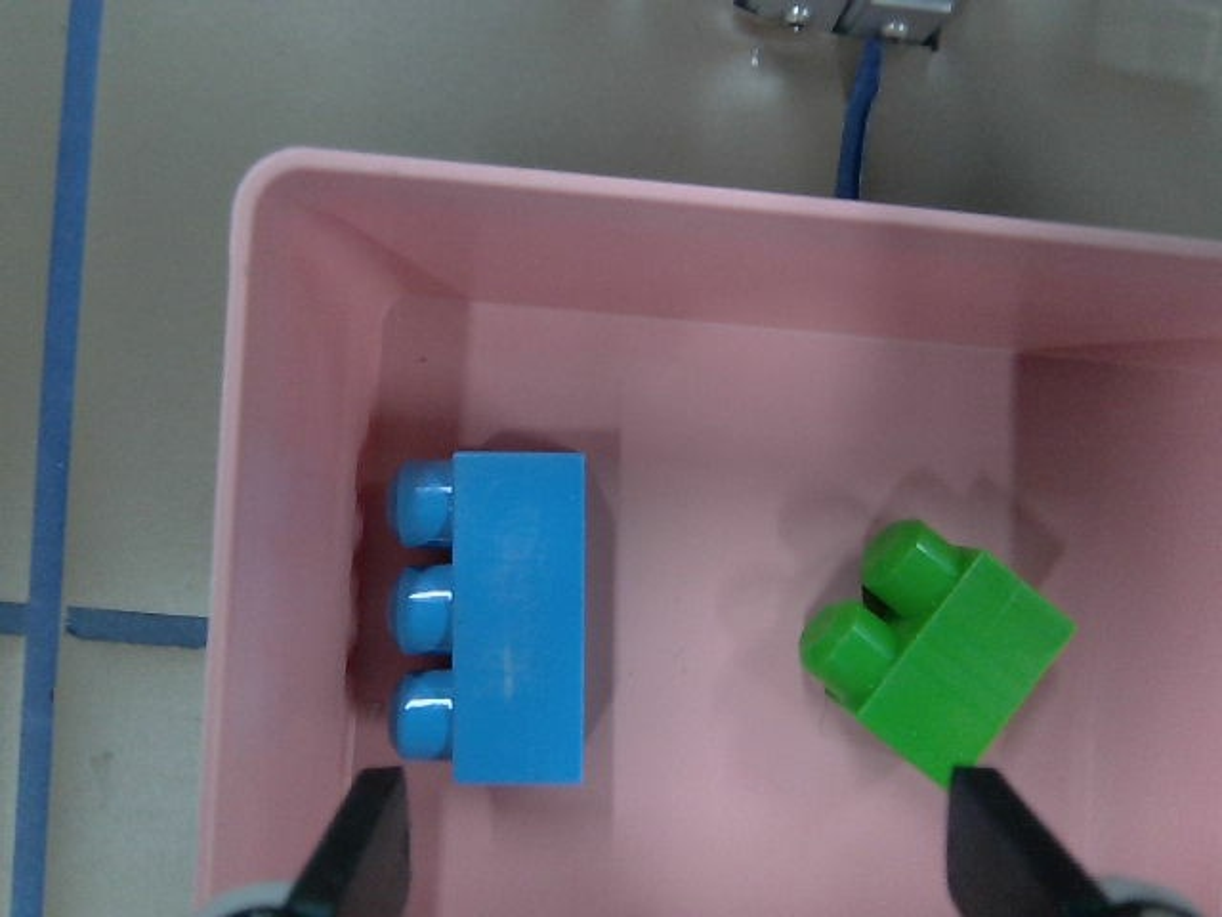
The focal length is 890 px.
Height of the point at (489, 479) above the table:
34 millimeters.
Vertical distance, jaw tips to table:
136 millimeters.
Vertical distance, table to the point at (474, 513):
34 millimeters.
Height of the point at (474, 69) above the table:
0 millimeters.
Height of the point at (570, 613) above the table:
35 millimeters.
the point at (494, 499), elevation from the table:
34 millimeters.
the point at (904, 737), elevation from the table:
35 millimeters.
